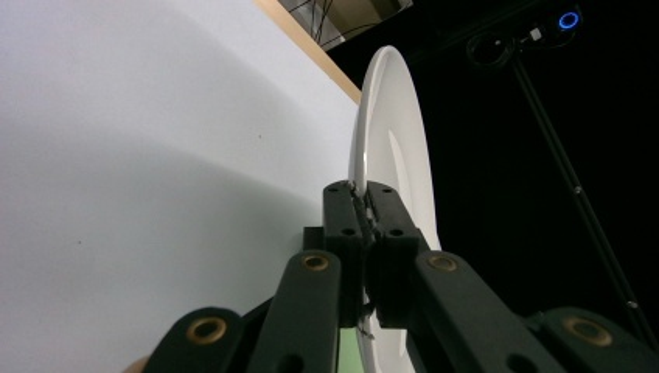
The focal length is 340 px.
Query: Of the surface at (610, 347) and the surface at (109, 167), which lies nearer to the camera?
Result: the surface at (610, 347)
Query: Would the surface at (53, 123) be farther from the viewpoint than the surface at (505, 28)?
Result: no
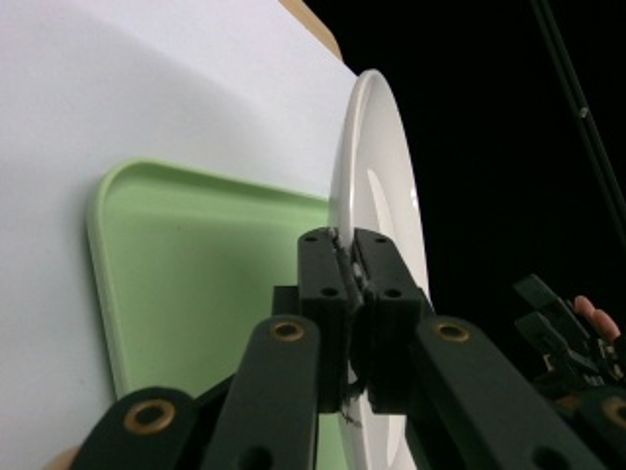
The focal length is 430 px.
Query: Of the surface at (47, 288) and the surface at (341, 316), which lies nearer to the camera?
Result: the surface at (341, 316)
Query: Would the surface at (323, 59) be farther from the viewpoint than the surface at (77, 367)?
Result: yes
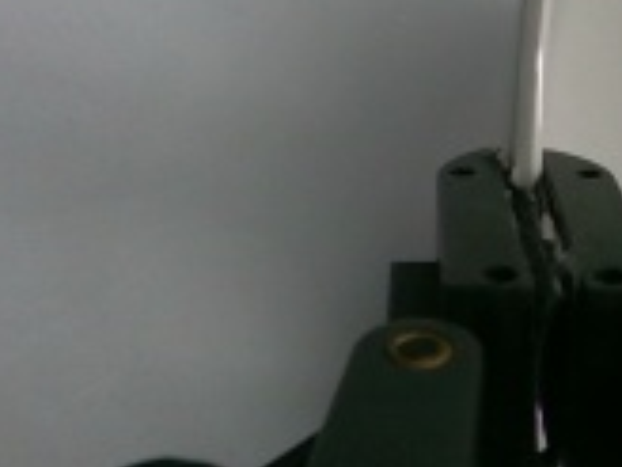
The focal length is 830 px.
Query: Of the surface at (229, 39) and the surface at (134, 260), which lies nearer to the camera?
Result: the surface at (134, 260)
Query: Would the surface at (430, 362) be farther from the viewpoint than the surface at (191, 286)?
Result: no
